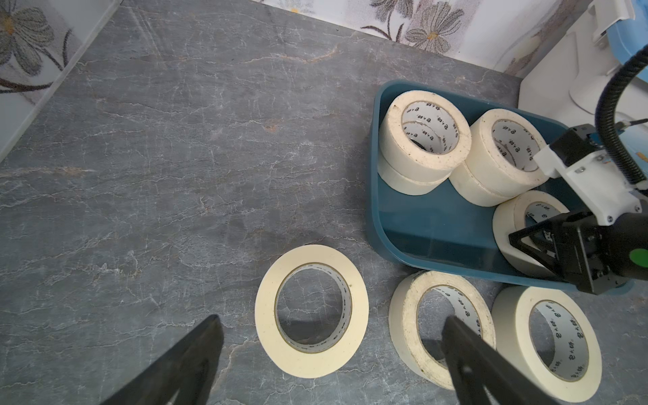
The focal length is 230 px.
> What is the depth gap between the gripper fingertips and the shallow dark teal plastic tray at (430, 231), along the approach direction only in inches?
Approx. 8.1 inches
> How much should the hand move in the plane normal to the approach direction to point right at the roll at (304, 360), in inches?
0.9 inches left, then 5.2 inches down
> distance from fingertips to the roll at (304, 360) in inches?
Approx. 5.8 inches
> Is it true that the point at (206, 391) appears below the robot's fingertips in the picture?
Yes
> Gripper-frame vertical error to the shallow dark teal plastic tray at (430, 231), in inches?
3.7 inches down
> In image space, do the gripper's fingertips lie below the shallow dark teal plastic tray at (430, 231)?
Yes
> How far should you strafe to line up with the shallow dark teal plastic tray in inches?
5.7 inches right
